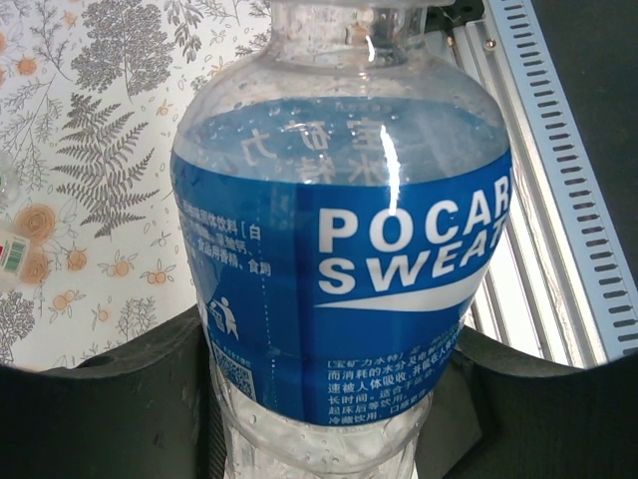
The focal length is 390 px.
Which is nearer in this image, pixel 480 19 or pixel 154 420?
pixel 154 420

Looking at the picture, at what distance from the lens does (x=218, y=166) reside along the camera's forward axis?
0.058 m

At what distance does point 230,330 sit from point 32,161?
0.412 m

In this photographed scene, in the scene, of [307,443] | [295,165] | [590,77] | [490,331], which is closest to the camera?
[295,165]

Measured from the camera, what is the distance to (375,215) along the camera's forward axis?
0.172 feet

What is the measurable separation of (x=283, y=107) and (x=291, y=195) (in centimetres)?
1.6

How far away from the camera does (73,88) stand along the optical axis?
391mm

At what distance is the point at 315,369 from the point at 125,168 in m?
0.363

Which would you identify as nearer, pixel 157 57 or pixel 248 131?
pixel 248 131

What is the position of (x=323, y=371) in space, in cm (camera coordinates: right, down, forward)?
(0.1, 2.1, 6.3)

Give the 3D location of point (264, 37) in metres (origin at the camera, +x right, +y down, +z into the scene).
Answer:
(-0.051, -0.205, 0.392)

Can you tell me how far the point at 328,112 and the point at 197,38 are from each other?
406 mm

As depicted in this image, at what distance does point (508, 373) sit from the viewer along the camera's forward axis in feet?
0.206

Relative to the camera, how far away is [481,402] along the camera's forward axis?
0.069 m

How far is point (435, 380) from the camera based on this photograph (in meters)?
0.079

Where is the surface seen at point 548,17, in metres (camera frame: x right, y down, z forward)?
(0.228, -0.218, 0.378)

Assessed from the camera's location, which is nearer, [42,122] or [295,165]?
[295,165]

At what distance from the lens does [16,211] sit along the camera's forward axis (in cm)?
36.2

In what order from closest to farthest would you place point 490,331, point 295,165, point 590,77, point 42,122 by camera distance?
point 295,165 < point 490,331 < point 590,77 < point 42,122

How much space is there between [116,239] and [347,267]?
0.348 meters

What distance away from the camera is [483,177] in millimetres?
61

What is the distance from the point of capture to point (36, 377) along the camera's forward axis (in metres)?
0.042
